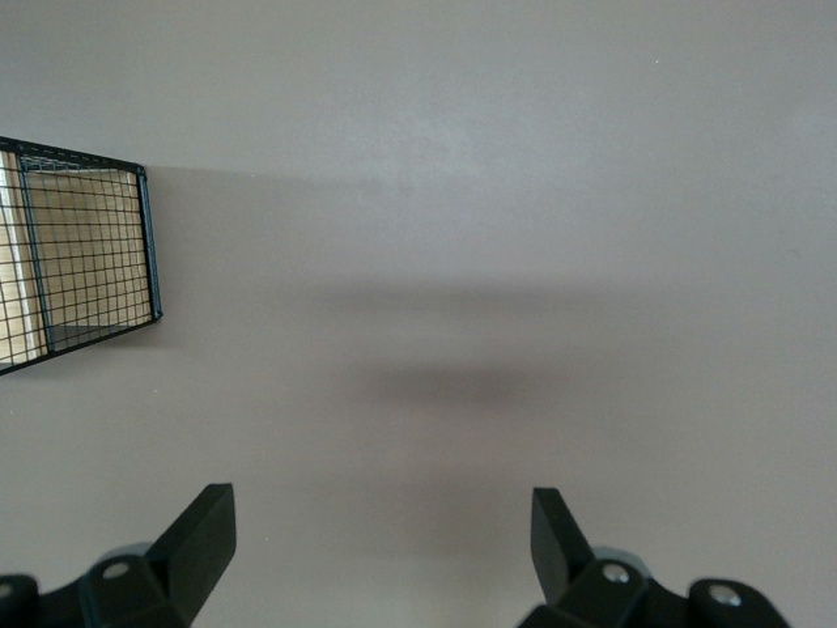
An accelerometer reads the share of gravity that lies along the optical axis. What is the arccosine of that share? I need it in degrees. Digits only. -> 12
